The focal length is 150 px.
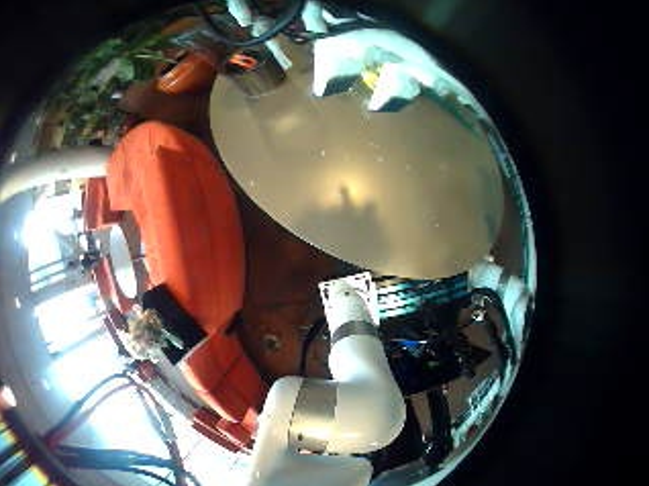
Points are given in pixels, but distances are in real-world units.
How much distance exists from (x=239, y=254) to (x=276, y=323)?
0.677 m

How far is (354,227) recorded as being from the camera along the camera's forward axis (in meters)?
0.299

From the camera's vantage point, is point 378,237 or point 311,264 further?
point 311,264

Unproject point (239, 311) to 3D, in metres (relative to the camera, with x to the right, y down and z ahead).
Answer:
(-0.717, 0.607, 1.110)

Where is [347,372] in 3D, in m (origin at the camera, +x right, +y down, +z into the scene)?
(0.045, 0.158, 0.160)

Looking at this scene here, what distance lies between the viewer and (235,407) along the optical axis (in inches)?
27.23

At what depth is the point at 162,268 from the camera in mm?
437

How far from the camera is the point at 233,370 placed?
0.894 m

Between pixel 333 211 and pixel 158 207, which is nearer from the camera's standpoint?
pixel 333 211

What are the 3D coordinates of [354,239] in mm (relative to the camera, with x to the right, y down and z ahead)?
(56, -6, 302)

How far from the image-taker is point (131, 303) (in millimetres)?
776

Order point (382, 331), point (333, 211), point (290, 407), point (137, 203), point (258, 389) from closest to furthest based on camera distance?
point (290, 407)
point (333, 211)
point (382, 331)
point (137, 203)
point (258, 389)

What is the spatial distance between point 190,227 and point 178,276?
0.241m

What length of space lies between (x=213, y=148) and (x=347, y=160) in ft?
4.559

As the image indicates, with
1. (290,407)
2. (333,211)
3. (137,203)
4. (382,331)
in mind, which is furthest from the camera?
(137,203)

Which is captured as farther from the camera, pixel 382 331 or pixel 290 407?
pixel 382 331

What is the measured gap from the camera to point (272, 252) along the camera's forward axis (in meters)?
1.048

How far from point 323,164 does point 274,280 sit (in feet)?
3.165

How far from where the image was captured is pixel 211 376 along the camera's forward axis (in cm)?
64.6

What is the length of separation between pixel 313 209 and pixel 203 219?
0.652m

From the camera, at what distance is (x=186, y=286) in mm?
457

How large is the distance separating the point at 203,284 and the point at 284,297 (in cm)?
64.7

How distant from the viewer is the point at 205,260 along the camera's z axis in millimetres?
580
